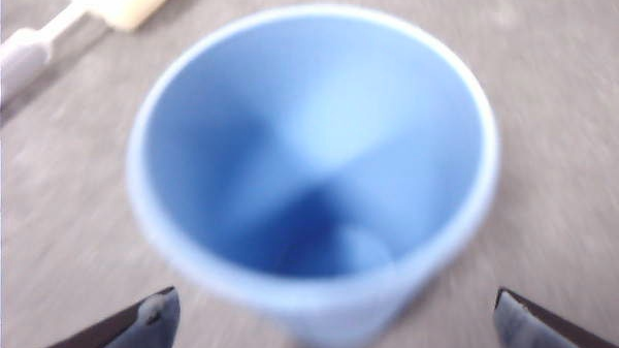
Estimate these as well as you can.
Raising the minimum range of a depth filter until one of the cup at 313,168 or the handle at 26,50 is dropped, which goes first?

the cup

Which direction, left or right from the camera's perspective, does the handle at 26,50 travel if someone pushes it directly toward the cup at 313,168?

right

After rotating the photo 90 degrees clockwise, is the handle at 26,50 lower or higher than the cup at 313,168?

higher

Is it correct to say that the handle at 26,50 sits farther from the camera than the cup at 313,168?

yes

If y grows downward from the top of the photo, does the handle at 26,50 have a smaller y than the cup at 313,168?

yes

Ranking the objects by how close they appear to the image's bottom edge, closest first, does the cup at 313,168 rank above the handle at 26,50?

yes

